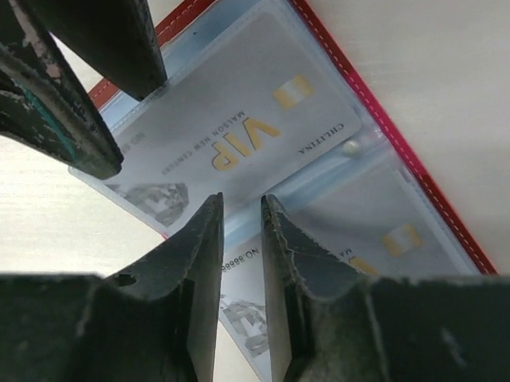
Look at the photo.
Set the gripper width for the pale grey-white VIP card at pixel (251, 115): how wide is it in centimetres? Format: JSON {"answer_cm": 5.4}
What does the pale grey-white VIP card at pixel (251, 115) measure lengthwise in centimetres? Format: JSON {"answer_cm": 9.3}
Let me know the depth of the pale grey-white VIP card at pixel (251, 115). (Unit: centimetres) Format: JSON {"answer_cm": 15.0}
